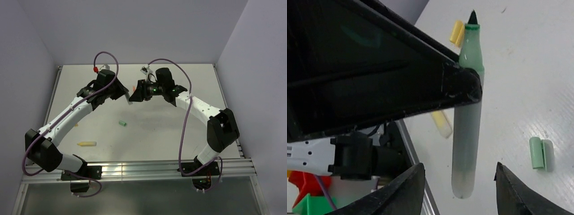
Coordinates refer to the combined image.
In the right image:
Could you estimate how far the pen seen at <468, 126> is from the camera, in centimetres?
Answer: 13.7
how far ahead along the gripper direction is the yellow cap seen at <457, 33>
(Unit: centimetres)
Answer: 37.1
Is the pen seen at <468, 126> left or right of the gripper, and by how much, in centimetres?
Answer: 0.5 right
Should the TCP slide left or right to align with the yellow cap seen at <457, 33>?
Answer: left
